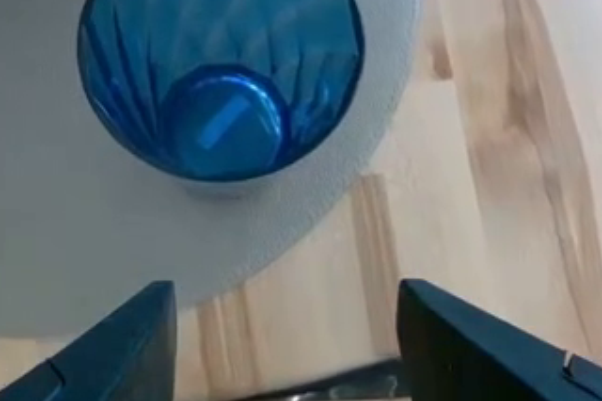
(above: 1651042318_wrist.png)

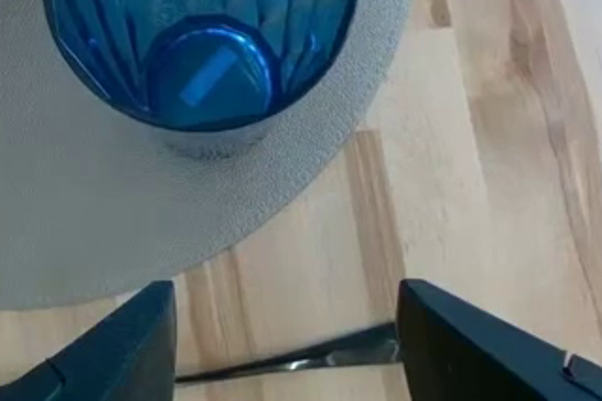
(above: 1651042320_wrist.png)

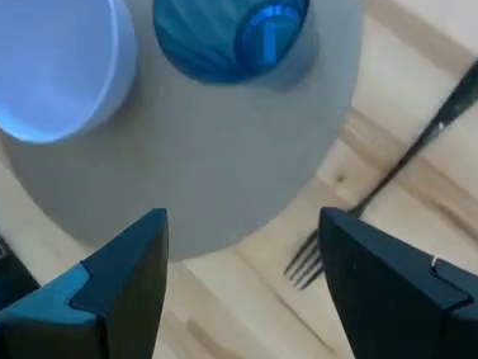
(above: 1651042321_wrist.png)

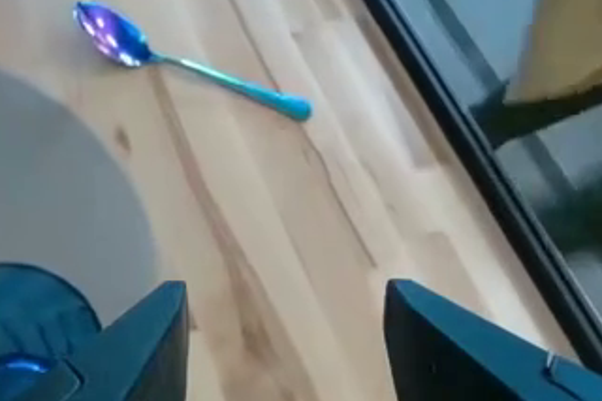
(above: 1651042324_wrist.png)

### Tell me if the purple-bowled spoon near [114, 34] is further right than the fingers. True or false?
False

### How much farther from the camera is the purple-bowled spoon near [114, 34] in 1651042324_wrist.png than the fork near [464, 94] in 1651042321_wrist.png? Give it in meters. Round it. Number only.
0.20

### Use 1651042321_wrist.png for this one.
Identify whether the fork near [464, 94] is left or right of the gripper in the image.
right

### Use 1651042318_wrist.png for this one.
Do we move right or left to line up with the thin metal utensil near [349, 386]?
right

